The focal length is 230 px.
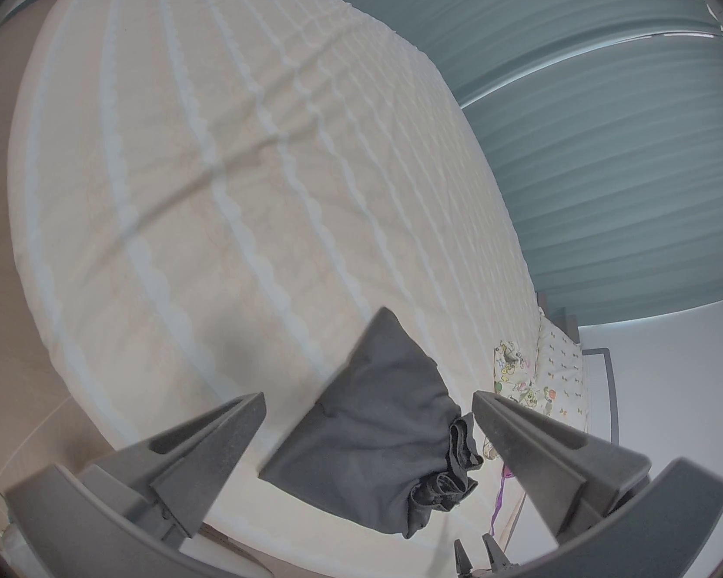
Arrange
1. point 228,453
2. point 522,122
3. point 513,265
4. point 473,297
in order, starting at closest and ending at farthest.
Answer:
point 228,453, point 473,297, point 513,265, point 522,122

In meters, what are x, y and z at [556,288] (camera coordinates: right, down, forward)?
(1.457, -0.003, 1.352)

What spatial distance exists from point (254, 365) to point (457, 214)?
50.5 cm

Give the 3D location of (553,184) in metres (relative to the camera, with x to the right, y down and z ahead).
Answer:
(1.182, -0.647, 1.040)

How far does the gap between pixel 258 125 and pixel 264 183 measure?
7.2cm

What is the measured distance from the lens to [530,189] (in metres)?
1.15

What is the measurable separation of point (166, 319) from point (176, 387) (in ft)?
0.15

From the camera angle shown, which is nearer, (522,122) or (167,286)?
(167,286)

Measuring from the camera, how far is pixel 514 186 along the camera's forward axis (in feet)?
3.94

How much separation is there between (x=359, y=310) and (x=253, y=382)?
0.13m

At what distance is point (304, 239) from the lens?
0.690ft

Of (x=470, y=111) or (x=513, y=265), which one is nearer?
(x=513, y=265)

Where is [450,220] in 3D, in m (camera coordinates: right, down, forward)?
(0.188, -0.146, 0.447)

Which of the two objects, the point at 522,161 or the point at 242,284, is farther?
the point at 522,161

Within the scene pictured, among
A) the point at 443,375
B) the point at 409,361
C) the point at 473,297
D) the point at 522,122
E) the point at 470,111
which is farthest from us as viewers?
the point at 470,111

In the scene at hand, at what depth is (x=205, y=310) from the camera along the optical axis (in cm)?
14.2

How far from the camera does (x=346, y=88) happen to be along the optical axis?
29.6cm

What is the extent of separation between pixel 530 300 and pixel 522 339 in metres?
0.38

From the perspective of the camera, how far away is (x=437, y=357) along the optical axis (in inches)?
12.91

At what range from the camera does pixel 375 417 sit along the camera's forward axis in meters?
0.21

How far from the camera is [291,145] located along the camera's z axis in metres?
0.21

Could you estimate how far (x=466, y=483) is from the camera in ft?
0.77

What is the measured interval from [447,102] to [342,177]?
0.90m
